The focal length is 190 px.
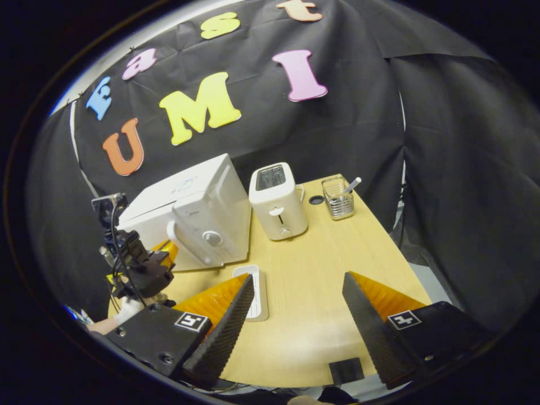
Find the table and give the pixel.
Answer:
[323,270]

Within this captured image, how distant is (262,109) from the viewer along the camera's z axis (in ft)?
2.152

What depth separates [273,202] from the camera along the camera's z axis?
434 millimetres

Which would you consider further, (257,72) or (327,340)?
(257,72)

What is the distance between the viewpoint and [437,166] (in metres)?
0.475

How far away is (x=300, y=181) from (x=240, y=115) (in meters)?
0.433

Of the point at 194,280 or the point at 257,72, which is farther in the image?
the point at 257,72

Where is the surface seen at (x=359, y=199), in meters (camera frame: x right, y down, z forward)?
(0.282, -0.011, 0.528)

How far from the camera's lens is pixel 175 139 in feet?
2.372

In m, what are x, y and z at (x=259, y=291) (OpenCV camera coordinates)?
(-0.029, 0.215, 0.344)

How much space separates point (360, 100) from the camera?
1.924ft

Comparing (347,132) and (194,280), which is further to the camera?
(347,132)

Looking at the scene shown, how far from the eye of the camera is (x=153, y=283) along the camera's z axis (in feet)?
0.691

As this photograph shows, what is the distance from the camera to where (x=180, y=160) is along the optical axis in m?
0.778

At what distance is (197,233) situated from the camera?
1.328 ft

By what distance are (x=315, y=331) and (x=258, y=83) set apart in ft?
3.010

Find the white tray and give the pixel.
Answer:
[258,287]

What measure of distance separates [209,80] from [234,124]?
28.7 centimetres

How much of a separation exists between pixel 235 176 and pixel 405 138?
2.590 ft
